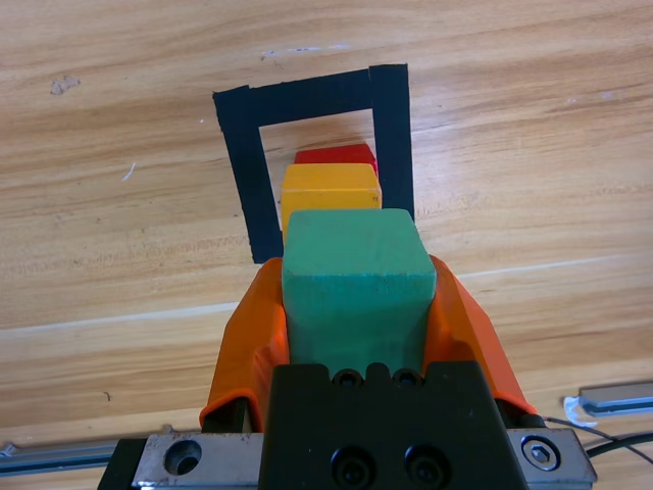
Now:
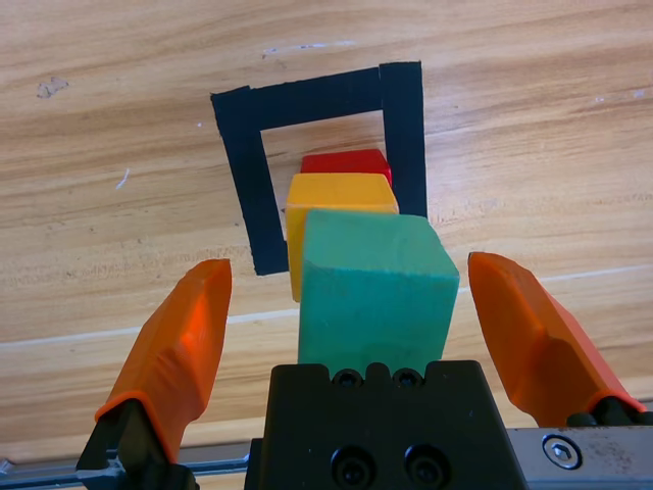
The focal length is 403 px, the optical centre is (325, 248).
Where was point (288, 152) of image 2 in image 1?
[284, 147]
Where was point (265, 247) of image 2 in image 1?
[262, 237]
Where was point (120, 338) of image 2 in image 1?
[125, 324]
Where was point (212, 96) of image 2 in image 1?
[214, 94]
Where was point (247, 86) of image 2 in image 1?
[246, 85]
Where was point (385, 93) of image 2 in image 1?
[374, 93]
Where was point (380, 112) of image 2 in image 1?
[369, 111]
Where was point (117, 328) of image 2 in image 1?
[121, 314]
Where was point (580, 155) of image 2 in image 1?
[554, 152]
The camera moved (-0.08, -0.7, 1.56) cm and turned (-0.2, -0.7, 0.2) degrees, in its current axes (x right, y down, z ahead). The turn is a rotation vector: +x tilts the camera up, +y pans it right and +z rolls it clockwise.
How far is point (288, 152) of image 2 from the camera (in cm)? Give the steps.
Same point in image 1: (284, 147)
Lens distortion: small
Without the rotation = (284, 147) rotated by (0.2, 0.7, -0.2) degrees = (289, 146)
Disparity in y = 146 - 152 = -6 px, too small to triangulate
Depth by eye: about 20.8 cm
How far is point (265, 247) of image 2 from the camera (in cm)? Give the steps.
Same point in image 1: (262, 237)
Lens distortion: small
Without the rotation = (262, 237) rotated by (0.2, 0.7, -0.2) degrees = (267, 236)
Disparity in y = 236 - 247 = -11 px
Pixels from centre = 236 - 248 = -12 px
Depth = (focal length * move down - pixels from centre * move ahead) / disparity = (403 * (-0.7) - (-12) * 1.56) / (-11) = (-282.1 - (-18.72)) / (-11) = -263.38 / (-11) = 23.9 cm
